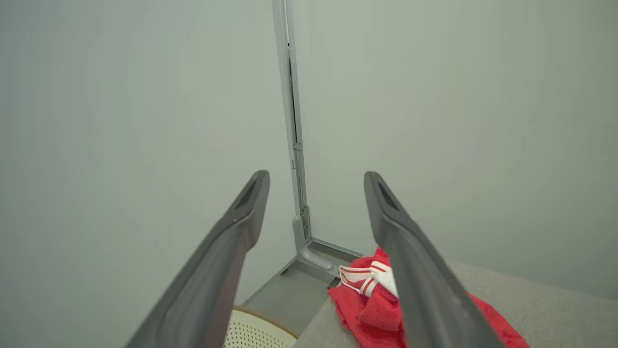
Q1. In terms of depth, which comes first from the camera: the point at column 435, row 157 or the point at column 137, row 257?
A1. the point at column 137, row 257

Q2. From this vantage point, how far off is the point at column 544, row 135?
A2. 20.1 inches

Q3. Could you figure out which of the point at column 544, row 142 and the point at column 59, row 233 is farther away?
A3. the point at column 544, row 142

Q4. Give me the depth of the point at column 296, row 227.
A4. 34.6 inches

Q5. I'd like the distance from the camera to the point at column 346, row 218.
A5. 35.2 inches

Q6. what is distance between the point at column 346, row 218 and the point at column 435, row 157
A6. 15.2 inches

